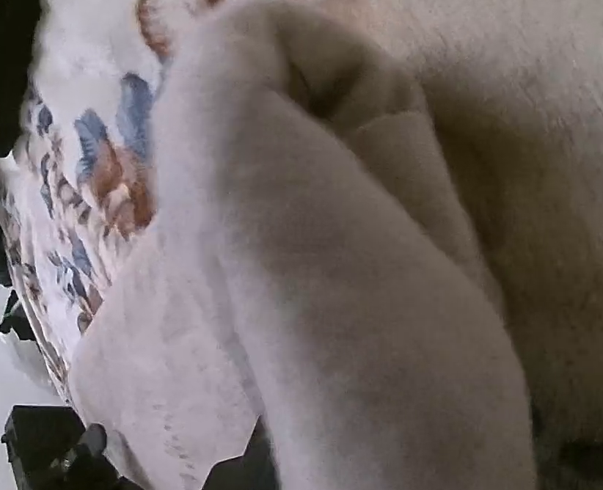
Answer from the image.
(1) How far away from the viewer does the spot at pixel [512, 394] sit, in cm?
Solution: 5.9 centimeters.
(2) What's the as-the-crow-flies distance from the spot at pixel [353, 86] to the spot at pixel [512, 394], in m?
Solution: 0.062 meters.
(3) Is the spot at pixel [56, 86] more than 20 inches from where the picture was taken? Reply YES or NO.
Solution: NO.
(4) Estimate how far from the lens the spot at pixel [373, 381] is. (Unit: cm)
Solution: 5.8 centimeters.
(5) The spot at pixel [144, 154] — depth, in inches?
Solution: 7.3 inches.
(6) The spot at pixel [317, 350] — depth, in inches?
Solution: 2.4 inches.
